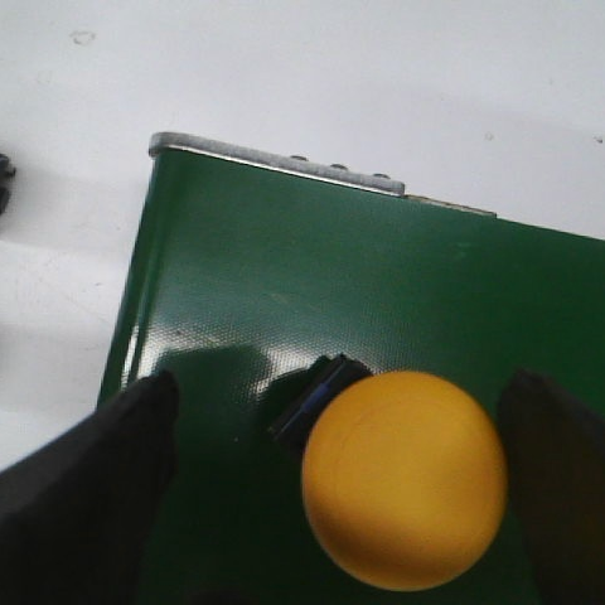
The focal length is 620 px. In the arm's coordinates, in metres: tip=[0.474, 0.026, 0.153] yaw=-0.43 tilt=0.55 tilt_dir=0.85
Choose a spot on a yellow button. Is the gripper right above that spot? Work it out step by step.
Yellow button: pixel (403, 466)
Spot straight below the gripper: (339, 453)
Offset right in the picture ≈ 0.010 m
Offset up in the picture ≈ -0.001 m
Picture right, in the arm's axes = (cos(yaw), sin(yaw)) = (cos(-0.43), sin(-0.43)) = (0.909, -0.417)
Picture up, in the arm's axes = (-sin(yaw), cos(yaw)) = (0.417, 0.909)
Move = offset right · picture right + offset up · picture up = 0.010 · (0.909, -0.417) + (-0.001) · (0.417, 0.909) = (0.009, -0.005) m
New position = tip + move = (0.474, 0.026) + (0.009, -0.005) = (0.483, 0.021) m
Length of the move = √(0.009² + (-0.005)²) = 0.010 m
Lined up (within 0.02 m)? 0.010 < 0.02, so yes
